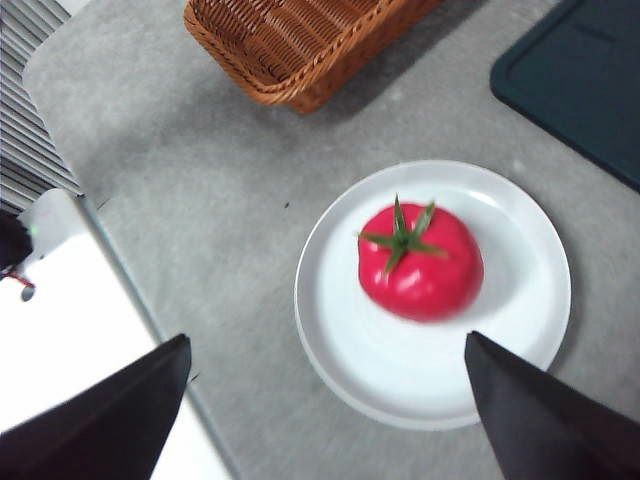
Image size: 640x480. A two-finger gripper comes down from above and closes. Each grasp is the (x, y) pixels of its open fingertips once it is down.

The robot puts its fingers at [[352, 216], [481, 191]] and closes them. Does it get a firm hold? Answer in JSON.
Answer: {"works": false, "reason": "slips"}

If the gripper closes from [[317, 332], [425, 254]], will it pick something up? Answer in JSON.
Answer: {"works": false, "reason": "finger_hits_object"}

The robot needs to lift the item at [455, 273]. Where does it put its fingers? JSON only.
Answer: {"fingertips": [[356, 293], [484, 238]]}

